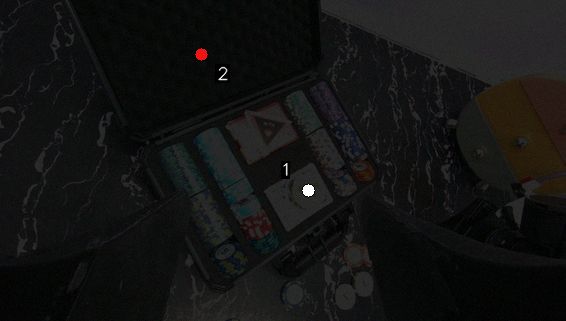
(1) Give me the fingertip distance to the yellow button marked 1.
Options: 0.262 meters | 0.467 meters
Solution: 0.262 meters
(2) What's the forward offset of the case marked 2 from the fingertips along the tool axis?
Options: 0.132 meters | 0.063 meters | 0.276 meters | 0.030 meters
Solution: 0.276 meters
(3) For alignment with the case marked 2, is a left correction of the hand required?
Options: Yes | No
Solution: Yes
